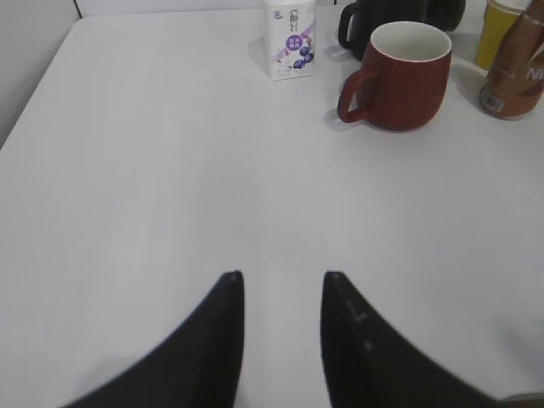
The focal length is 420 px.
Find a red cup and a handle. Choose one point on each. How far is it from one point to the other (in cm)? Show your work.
Red cup: at (399, 84), depth ≈ 40.0 cm
Handle: at (354, 82), depth ≈ 40.7 cm
Difference in the image plane ≈ 4.2 cm
Depth difference = 40.7 - 40.0 = 0.7 cm
Straight-line distance = √(difference in the image plane² + depth difference²) = √(4.2² + 0.7²) = 4.3 cm
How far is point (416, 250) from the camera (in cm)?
34.1
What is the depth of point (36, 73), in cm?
54.6
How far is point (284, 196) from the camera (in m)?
0.385
